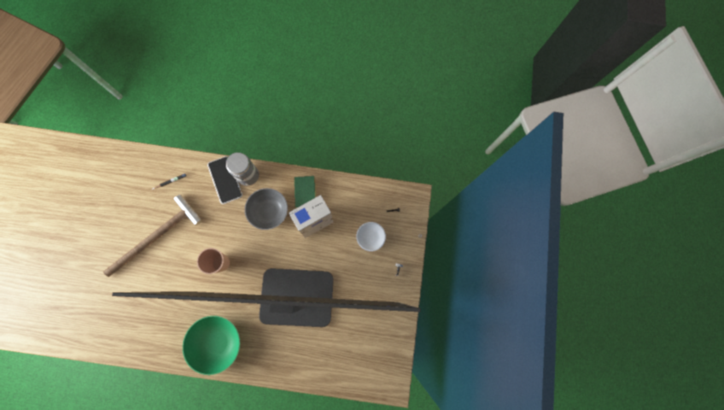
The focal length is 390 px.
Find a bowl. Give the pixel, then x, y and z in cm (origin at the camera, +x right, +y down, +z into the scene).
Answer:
(211, 345), at (-45.4, 42.3, 118.4)

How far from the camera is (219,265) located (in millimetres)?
1234

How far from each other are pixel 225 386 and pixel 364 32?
196.3cm

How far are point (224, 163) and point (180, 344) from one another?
1.891ft

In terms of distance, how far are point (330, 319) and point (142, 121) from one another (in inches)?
62.12

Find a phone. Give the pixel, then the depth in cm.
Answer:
(224,181), 128.6 cm

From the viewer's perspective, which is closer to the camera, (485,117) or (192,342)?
(192,342)

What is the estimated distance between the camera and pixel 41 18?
2.176m

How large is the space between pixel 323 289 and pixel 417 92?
4.427 feet

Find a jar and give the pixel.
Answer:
(242, 168)

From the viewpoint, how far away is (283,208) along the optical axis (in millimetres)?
1265

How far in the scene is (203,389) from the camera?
1811mm

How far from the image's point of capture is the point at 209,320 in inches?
46.34

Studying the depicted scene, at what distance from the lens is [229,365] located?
1.133 meters

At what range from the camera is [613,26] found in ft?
4.853

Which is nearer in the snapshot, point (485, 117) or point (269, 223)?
point (269, 223)

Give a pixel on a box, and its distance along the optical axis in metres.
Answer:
(312, 216), 1.112 metres

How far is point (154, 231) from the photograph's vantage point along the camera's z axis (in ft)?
4.040

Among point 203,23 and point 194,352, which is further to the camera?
point 203,23

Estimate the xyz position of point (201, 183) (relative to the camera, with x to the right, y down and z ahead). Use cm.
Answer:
(-52.5, -7.1, 129.1)

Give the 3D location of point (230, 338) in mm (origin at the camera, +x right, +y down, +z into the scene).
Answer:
(-396, 404, 1188)
